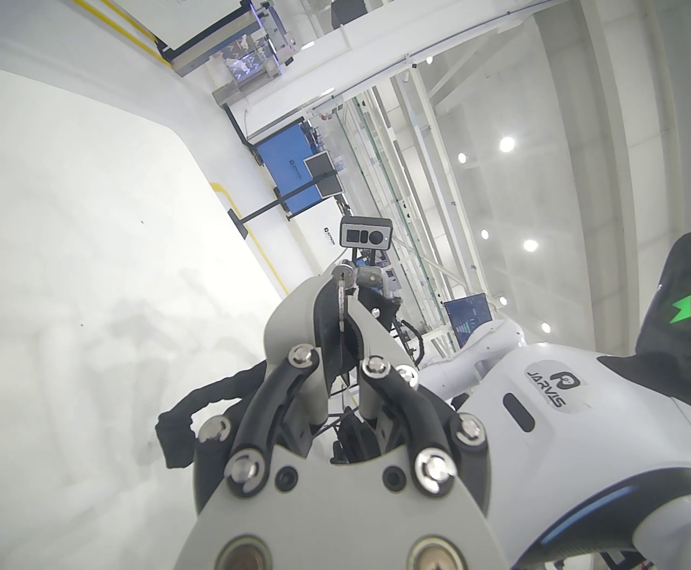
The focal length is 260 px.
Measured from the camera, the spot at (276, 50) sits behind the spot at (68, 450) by 308.4 cm.
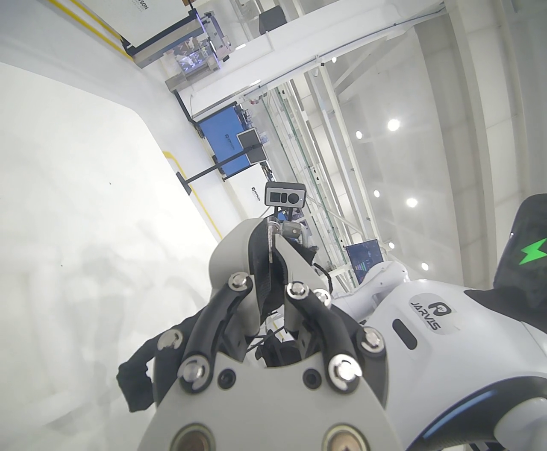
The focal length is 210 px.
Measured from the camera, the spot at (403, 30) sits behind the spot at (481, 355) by 270.8 cm.
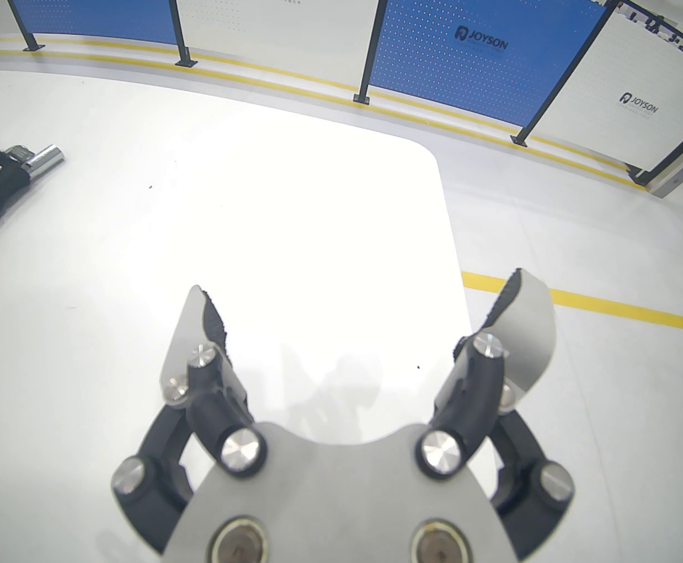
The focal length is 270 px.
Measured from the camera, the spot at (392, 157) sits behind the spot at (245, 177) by 7.5 cm.
